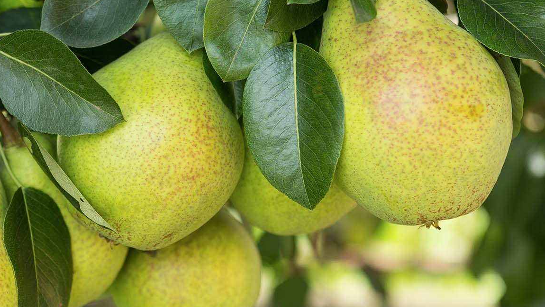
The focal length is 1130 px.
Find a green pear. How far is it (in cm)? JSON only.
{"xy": [415, 107], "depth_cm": 41.0}
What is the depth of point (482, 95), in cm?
41.7
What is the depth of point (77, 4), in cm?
45.9
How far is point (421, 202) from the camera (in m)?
0.423
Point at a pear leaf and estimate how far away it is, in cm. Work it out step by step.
Position in the image: (295, 121)
Endpoints: (285, 43), (306, 208)
Size in pixels = √((306 - 285)² + (208 - 43)²) = 166 px
Real size ≈ 6.2 cm
Depth = focal length × real size / size in pixels = 1130 × 6.2 / 166 = 42.2 cm
